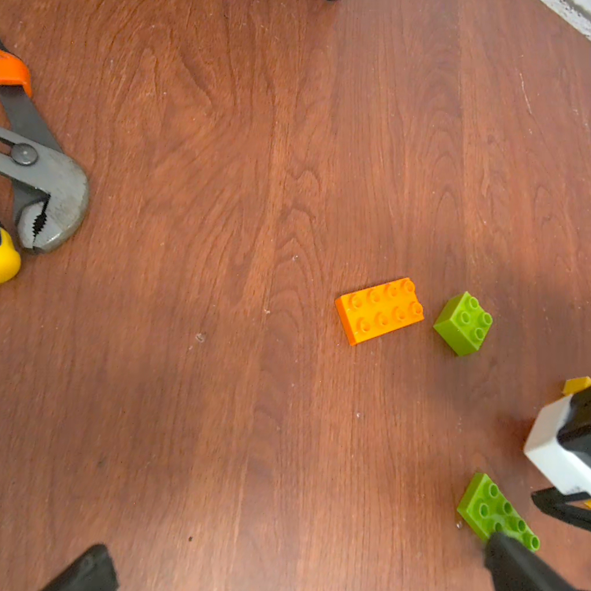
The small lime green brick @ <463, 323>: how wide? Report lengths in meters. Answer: Best guess: 0.040 m.
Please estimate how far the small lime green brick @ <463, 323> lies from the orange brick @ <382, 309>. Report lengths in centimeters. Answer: My estimate is 6.5 cm.
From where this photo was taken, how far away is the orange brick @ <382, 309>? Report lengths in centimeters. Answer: 28.1 cm or so.
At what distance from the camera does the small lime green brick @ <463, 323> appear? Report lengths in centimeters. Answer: It's about 29.3 cm away.
